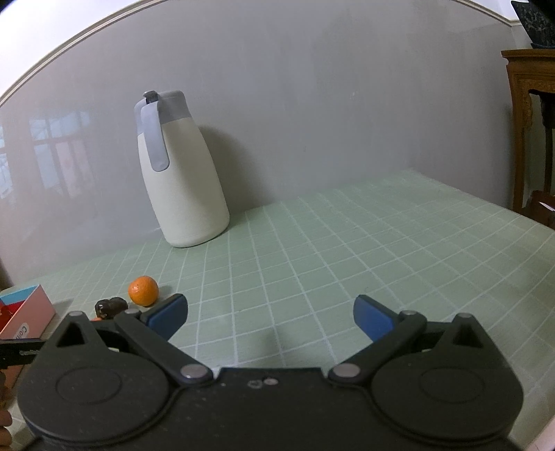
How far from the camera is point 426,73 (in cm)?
45.9

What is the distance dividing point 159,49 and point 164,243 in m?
0.402

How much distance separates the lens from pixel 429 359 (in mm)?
54

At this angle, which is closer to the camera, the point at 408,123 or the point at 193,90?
the point at 193,90

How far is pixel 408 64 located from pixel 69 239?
0.933 m

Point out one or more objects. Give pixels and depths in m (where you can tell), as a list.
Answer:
- jug (180, 173): 0.370 m
- wooden cabinet (527, 115)

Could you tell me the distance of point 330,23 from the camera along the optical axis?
40.3 cm

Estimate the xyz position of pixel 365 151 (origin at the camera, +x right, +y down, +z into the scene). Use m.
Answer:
(0.208, -0.187, 0.518)

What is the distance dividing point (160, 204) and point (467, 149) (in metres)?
0.777

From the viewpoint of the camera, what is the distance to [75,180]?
0.459m

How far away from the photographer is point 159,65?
402 mm

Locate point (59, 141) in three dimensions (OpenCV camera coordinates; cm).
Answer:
(-49.0, -22.1, 41.8)

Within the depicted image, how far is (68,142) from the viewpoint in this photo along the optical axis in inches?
16.70

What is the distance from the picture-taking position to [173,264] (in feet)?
1.232

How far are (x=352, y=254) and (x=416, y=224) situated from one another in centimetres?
10.8

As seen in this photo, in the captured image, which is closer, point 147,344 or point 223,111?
point 147,344

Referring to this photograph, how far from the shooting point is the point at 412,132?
0.513 metres

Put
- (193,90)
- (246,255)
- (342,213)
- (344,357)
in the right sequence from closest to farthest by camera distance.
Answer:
1. (344,357)
2. (246,255)
3. (342,213)
4. (193,90)
